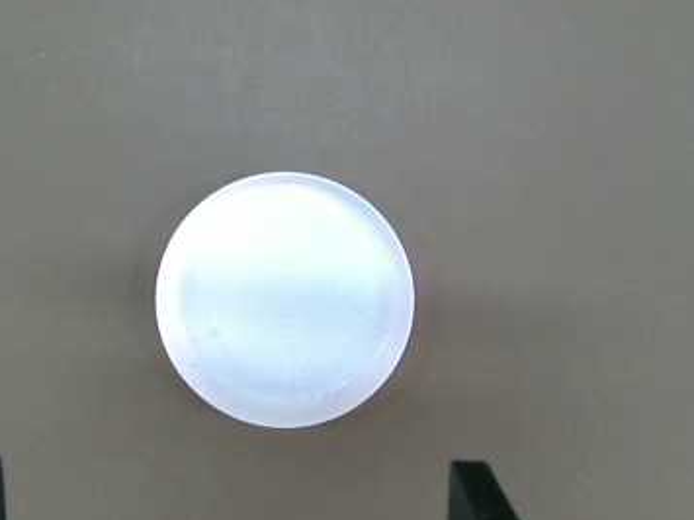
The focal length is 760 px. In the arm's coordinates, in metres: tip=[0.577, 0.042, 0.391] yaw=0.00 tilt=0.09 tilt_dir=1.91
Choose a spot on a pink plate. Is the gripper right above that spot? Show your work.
Pink plate: at (286, 298)
Spot straight below the gripper: (281, 270)
Offset right in the image ≈ 0.003 m
Offset up in the image ≈ -0.021 m
Image right, in the arm's axes = (cos(yaw), sin(yaw)) = (cos(0.00), sin(0.00)) = (1.000, 0.000)
Image up, in the arm's axes = (-sin(yaw), cos(yaw)) = (0.000, 1.000)
Move = offset right × image right + offset up × image up = 0.003 × (1.000, 0.000) + (-0.021) × (0.000, 1.000) = (0.003, -0.021) m
Goal = tip + move = (0.577, 0.042) + (0.003, -0.021) = (0.580, 0.021) m
Distance to move = √(0.003² + (-0.021)²) = 0.021 m
Lined up (within 0.02 m)? 0.021 ≥ 0.02, so no
